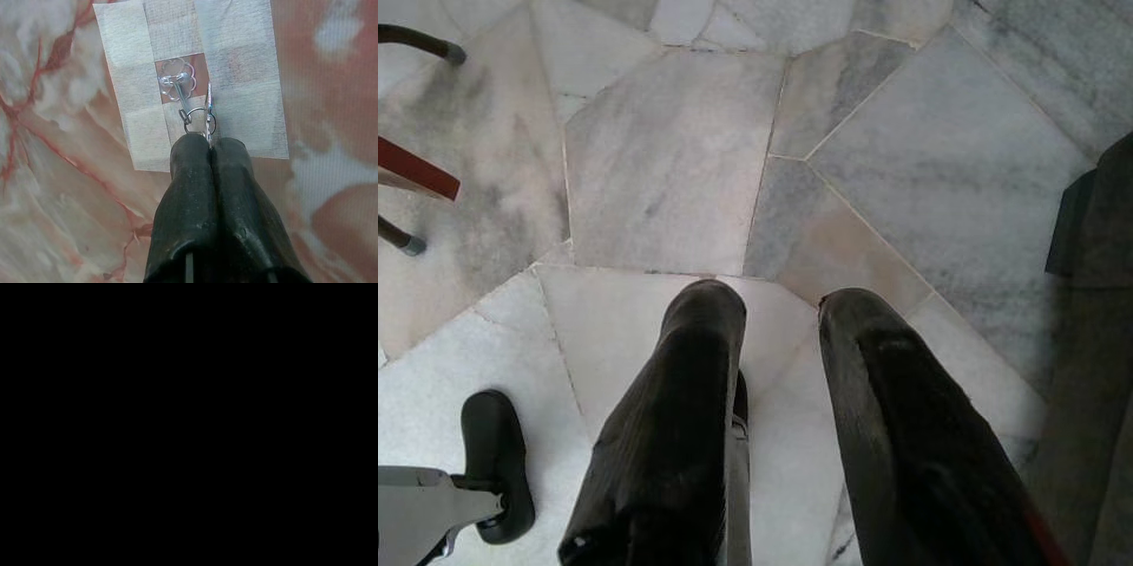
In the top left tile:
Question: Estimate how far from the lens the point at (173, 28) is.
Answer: ~122 mm

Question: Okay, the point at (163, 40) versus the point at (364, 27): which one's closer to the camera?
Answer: the point at (364, 27)

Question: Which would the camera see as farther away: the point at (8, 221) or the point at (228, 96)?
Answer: the point at (8, 221)

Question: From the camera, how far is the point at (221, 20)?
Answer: ~111 mm

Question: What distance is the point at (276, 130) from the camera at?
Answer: ~118 mm

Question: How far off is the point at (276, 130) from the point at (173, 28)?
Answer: ~74 mm

